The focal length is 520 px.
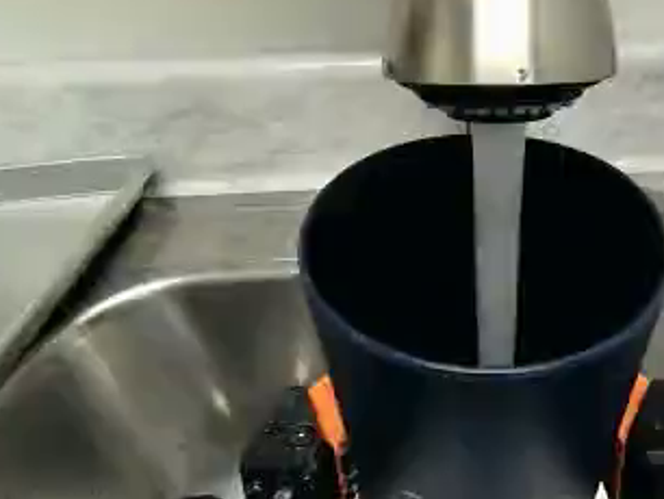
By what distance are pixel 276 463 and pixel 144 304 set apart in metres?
0.263

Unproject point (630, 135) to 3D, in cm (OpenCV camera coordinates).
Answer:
(24.1, -9.5, 38.2)

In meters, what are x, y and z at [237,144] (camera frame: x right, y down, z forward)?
(-0.070, -0.083, 0.451)

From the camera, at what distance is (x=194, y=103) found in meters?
0.440

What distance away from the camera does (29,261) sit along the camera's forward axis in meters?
0.412

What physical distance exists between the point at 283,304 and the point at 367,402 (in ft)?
0.896

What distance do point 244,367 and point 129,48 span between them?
0.258 meters

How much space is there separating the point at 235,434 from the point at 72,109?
0.276 metres

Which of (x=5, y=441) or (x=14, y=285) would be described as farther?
(x=14, y=285)

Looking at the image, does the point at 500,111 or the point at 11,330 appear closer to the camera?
the point at 500,111

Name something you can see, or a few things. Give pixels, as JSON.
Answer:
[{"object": "cup", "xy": [491, 489]}]

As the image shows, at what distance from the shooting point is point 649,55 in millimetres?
353

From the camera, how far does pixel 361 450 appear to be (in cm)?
11.3

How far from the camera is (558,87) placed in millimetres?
96

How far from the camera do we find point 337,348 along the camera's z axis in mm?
96

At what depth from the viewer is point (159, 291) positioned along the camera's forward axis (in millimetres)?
372

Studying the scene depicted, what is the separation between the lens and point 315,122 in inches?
16.95

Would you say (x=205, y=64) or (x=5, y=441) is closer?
(x=5, y=441)
